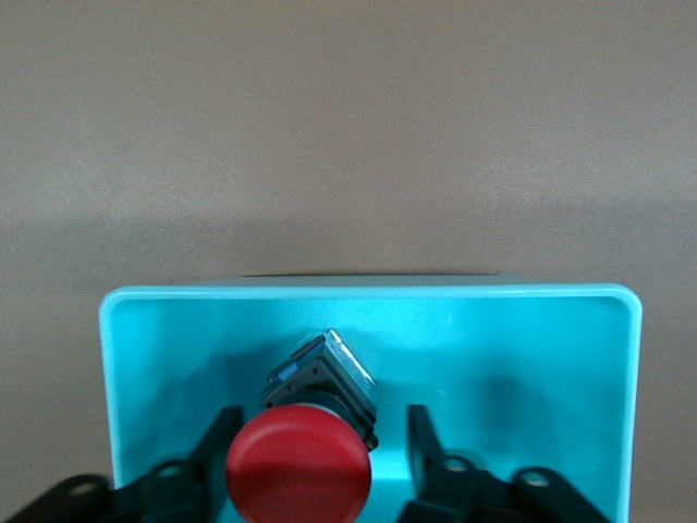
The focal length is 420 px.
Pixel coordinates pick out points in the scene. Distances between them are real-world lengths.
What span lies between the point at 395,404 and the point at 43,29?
223mm

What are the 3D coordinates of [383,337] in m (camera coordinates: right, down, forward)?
(0.014, 0.031, 0.186)

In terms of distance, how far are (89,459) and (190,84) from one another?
181mm

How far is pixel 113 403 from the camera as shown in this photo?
4.67 inches

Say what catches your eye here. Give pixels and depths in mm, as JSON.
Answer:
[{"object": "red cap", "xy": [298, 469], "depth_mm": 107}]

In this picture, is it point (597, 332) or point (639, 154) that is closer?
point (597, 332)

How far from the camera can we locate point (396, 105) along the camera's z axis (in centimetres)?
17.7

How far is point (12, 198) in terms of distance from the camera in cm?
18.8

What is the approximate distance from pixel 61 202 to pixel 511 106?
20.0 centimetres

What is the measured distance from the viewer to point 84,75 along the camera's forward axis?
0.593 ft

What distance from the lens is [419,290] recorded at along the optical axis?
117 millimetres

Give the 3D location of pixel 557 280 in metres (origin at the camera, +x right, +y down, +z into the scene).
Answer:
(0.089, 0.006, 0.182)

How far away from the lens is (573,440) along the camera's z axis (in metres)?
0.137

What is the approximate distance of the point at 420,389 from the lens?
18.8 centimetres

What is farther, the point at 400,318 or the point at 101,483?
the point at 400,318

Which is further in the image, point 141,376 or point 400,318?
point 400,318

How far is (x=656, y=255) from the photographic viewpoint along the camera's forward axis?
179mm

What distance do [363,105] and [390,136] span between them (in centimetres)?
1.7
